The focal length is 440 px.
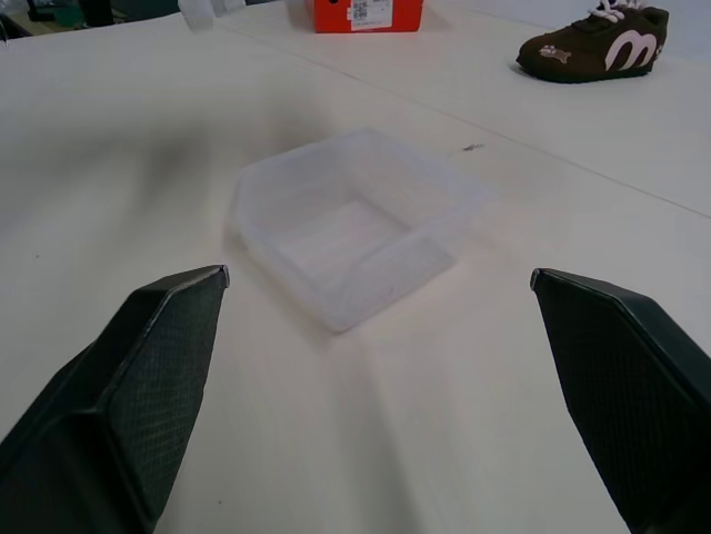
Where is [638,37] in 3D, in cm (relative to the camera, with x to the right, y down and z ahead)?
(31.7, -25.2, 47.4)

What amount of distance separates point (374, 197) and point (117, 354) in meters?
0.26

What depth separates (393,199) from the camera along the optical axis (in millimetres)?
301

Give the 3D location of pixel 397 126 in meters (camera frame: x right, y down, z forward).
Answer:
(0.042, -0.129, 0.401)

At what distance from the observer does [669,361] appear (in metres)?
0.06

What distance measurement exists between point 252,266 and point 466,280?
0.408ft

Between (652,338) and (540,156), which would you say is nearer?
(652,338)

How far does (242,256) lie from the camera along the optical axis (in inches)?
10.33

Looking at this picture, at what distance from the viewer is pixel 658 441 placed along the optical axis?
0.06 metres

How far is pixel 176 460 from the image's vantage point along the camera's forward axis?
0.236ft

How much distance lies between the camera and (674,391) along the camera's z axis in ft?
0.19

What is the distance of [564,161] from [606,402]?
13.39 inches

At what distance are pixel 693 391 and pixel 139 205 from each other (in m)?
0.31

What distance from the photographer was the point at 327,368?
0.670 feet

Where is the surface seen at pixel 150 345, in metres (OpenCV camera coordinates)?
(-0.030, 0.012, 0.065)

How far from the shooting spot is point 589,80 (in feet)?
1.64

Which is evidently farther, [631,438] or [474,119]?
[474,119]

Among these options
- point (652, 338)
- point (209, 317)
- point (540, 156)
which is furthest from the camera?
point (540, 156)

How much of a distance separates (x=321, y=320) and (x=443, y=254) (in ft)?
0.27

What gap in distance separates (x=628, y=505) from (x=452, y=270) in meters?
0.19

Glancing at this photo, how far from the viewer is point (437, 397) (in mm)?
191

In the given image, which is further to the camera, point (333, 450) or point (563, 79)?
point (563, 79)

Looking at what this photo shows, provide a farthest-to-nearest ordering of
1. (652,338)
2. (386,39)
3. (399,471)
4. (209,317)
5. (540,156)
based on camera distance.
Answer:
(386,39)
(540,156)
(399,471)
(209,317)
(652,338)
